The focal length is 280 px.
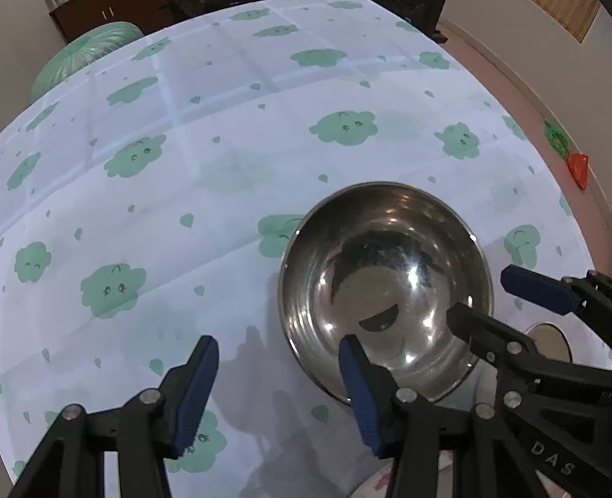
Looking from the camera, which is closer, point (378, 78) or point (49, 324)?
point (49, 324)

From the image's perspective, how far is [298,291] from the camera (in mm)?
144

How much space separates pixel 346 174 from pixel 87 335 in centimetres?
25.1

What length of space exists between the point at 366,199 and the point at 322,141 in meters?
0.104

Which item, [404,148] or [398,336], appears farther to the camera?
[404,148]

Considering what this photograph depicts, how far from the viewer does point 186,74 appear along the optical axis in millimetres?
264

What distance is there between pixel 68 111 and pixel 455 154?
1.584 feet

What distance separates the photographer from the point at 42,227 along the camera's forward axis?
189 millimetres

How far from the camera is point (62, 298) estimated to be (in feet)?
0.559

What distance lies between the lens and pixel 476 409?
0.210 ft

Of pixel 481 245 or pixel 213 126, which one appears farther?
pixel 213 126

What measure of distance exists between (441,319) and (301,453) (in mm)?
129

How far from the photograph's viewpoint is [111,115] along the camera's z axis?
24.0 centimetres

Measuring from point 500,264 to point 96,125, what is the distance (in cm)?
44.8

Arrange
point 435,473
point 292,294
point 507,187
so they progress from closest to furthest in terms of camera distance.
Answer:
point 435,473 → point 292,294 → point 507,187

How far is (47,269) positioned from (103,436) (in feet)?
0.743

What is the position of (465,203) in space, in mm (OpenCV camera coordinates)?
(147, -43, 225)

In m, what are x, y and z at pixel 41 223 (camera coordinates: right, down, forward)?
(-0.271, -0.035, 0.191)

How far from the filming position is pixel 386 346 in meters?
0.159

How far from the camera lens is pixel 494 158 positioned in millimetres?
250

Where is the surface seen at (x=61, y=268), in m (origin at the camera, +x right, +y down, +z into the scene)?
(-0.217, 0.013, 0.179)

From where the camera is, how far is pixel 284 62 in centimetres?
27.5

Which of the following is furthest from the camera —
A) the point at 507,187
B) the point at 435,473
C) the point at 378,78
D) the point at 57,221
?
the point at 378,78
